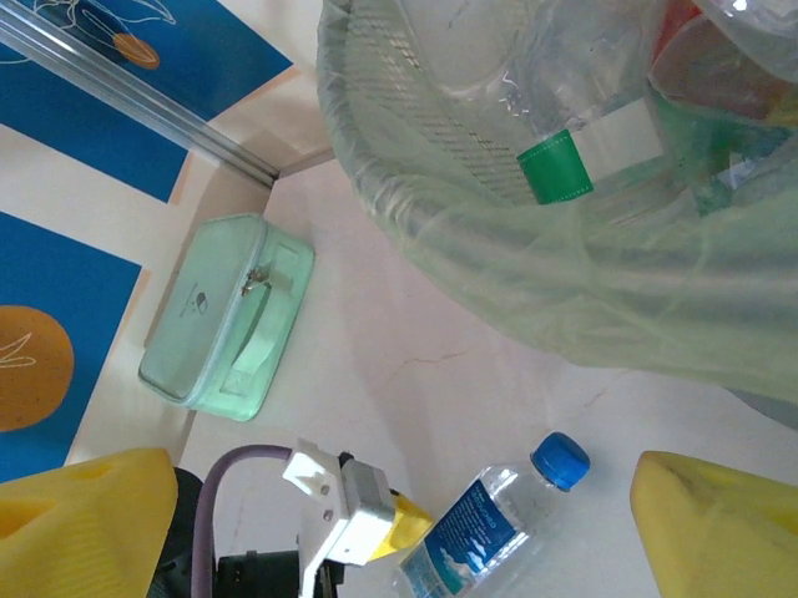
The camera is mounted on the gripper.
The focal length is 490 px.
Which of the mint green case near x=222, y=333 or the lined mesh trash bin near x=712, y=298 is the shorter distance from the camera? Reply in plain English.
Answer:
I'd say the lined mesh trash bin.
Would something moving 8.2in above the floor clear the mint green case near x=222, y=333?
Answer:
yes
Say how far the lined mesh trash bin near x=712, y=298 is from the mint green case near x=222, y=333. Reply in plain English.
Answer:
roughly 22.2in
